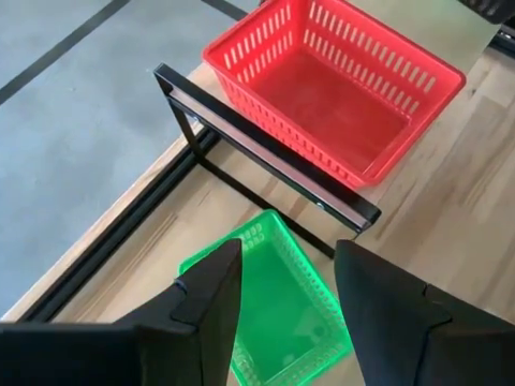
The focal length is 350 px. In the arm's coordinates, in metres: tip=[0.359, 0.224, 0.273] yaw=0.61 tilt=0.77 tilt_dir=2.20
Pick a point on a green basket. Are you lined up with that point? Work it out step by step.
Green basket: at (277, 306)
Where the gripper would land if lowered vertically: (279, 324)
Gap right in the picture ~ -0.002 m
Gap up in the picture ~ 0.020 m
Picture right, in the arm's axes = (cos(yaw), sin(yaw)) = (cos(0.61), sin(0.61)) = (0.820, 0.573)
Picture up, in the arm's axes = (-sin(yaw), cos(yaw)) = (-0.573, 0.820)
Move = gap right * picture right + gap up * picture up = -0.002 * (0.820, 0.573) + 0.020 * (-0.573, 0.820) = (-0.013, 0.015) m
Target = tip + move = (0.359, 0.224) + (-0.013, 0.015) = (0.346, 0.239) m
Distance to move = sqrt((-0.013)**2 + 0.015**2) = 0.01985 m
Lined up (within 0.02 m)? 0.01985 < 0.02, so yes
